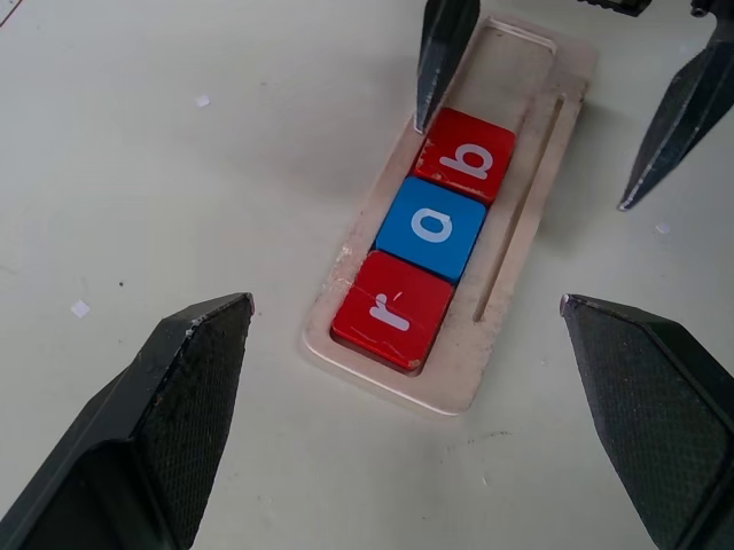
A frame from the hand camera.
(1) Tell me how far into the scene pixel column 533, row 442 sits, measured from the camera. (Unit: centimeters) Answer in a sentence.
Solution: From where the picture was taken, pixel column 533, row 442 is about 14.3 centimetres away.
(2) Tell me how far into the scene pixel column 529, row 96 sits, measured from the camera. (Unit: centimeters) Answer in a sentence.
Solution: From where the picture was taken, pixel column 529, row 96 is about 18.6 centimetres away.
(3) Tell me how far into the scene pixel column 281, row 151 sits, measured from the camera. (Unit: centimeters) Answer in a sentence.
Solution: From where the picture was taken, pixel column 281, row 151 is about 17.7 centimetres away.
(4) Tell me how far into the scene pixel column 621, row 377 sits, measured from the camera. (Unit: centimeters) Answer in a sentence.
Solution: From where the picture was taken, pixel column 621, row 377 is about 8.0 centimetres away.
